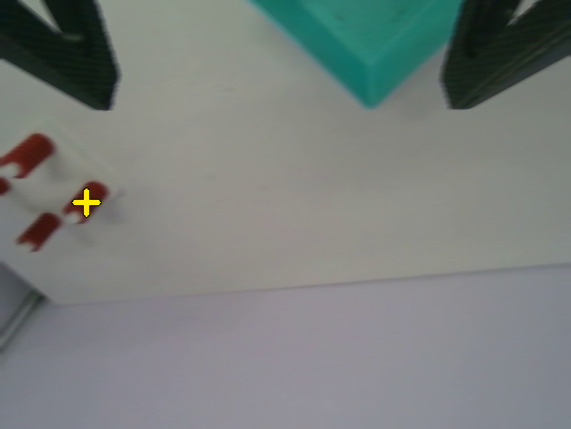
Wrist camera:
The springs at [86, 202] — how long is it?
5.1 centimetres
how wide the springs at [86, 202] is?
2.7 centimetres
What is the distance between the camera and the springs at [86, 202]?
42.6 centimetres
